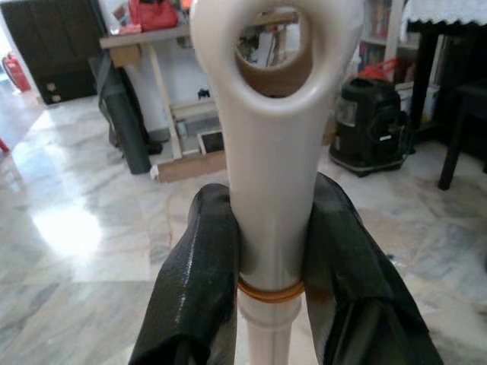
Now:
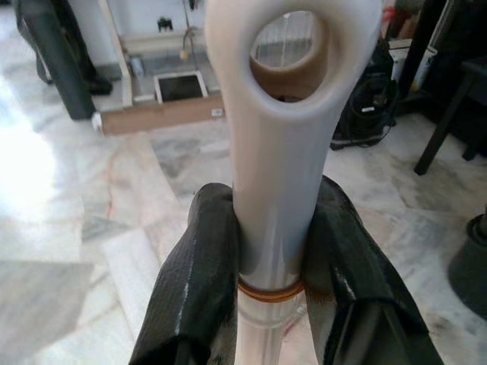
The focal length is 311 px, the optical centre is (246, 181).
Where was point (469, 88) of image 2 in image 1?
[468, 106]
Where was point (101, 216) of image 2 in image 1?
[164, 244]
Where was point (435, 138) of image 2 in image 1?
[450, 157]
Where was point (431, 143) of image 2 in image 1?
[447, 159]
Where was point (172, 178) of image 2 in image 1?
hidden
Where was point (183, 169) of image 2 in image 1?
hidden
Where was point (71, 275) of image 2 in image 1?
[144, 290]
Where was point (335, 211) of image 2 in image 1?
on the gripper
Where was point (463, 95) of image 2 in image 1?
[464, 113]
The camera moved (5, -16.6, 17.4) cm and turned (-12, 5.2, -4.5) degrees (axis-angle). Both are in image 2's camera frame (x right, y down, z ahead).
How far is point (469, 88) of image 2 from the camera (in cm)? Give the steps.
Same point in image 1: (468, 106)
Lens distortion: small
With the camera's turn undone = (468, 106) rotated by (12, -5.2, 4.5) degrees = (449, 57)
Parallax in y = 57 − 88 = -31 px
Pixels from centre = 57 − 181 = -124 px
Depth = (focal length × move down − pixels from centre × move ahead) ÷ parallax = (311 × (-16.6) − (-124) × 17.4) ÷ (-31) = (-5162.6 − (-2157.6)) ÷ (-31) = -3005 ÷ (-31) = 96.9 cm
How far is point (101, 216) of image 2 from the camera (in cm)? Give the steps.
Same point in image 1: (164, 244)
Lens distortion: small
With the camera's turn undone = (164, 244) rotated by (12, -5.2, 4.5) degrees = (132, 171)
Parallax in y = 171 − 216 = -45 px
Pixels from centre = 171 − 181 = -10 px
Depth = (focal length × move down − pixels from centre × move ahead) ÷ parallax = (311 × (-16.6) − (-10) × 17.4) ÷ (-45) = (-5162.6 − (-174)) ÷ (-45) = -4988.6 ÷ (-45) = 110.9 cm
